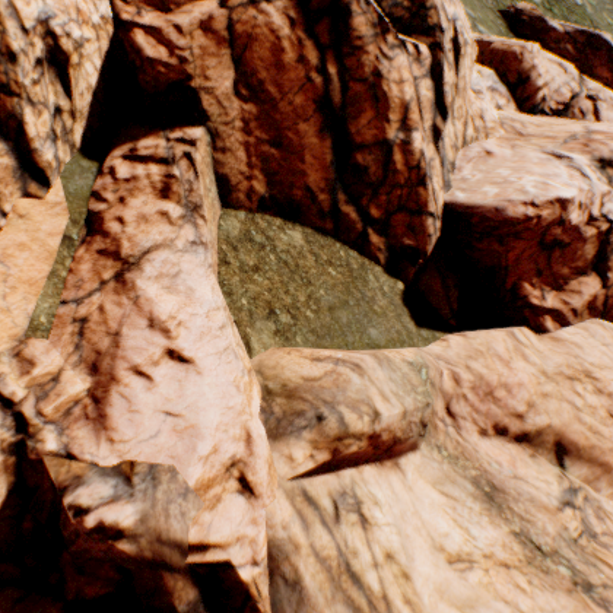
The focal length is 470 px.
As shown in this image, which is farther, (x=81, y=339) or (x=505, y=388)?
(x=505, y=388)

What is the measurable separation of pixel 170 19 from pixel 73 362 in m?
11.6

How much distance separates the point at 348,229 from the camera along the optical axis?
714 inches

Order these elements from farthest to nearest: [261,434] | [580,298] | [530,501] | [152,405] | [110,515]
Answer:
[580,298]
[530,501]
[261,434]
[152,405]
[110,515]

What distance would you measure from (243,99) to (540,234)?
12.3m

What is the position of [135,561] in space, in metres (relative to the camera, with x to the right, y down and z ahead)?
(-3.32, 4.87, 8.69)

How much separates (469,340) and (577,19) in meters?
38.6

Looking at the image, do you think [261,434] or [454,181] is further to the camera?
[454,181]

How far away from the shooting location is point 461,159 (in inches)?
889

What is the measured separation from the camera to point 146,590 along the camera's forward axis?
898 centimetres

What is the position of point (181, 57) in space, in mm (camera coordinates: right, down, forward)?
(-4124, -8116, 14579)

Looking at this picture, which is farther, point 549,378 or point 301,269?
point 549,378

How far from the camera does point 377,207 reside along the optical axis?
59.7 ft

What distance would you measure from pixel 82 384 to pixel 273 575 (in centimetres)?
608

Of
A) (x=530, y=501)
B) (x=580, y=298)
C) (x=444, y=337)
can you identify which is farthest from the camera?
(x=580, y=298)

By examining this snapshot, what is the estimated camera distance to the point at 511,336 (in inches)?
754

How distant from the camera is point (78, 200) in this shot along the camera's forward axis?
13619 mm

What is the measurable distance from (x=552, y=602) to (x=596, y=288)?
12.8 meters

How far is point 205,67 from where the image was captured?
14883 millimetres

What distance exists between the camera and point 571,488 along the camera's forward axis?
53.9ft

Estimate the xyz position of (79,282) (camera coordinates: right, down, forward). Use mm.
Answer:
(-6434, -683, 12378)

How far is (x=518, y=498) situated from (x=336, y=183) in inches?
465

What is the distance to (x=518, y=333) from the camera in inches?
764
